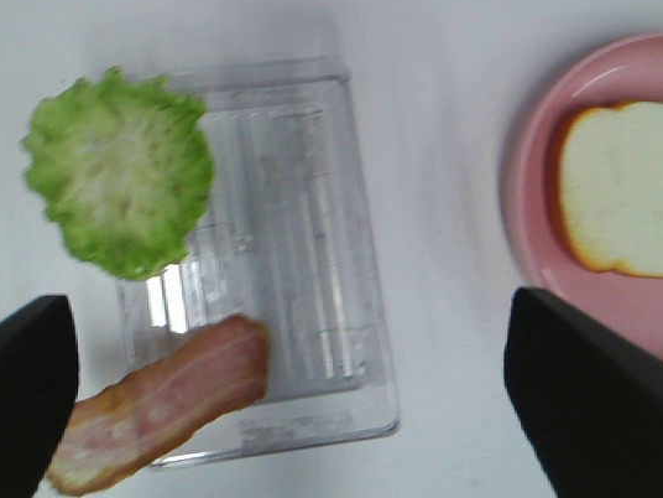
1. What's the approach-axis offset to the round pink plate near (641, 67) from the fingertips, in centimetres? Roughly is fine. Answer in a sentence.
Along the gripper's pointing direction, the round pink plate near (641, 67) lies ahead of the fingertips by 26 cm.
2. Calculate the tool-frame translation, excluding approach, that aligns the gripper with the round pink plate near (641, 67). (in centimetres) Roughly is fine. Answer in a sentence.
You point straight at the round pink plate near (641, 67) after moving 21 cm right and 0 cm up.
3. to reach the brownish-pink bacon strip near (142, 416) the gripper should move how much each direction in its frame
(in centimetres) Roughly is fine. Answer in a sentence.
Reaching the brownish-pink bacon strip near (142, 416) means the fingers travel 7 cm left, 14 cm down and 13 cm forward.
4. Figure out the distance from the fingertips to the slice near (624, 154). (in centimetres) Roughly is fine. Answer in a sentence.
The distance separating the slice near (624, 154) from the fingertips is 30 cm.
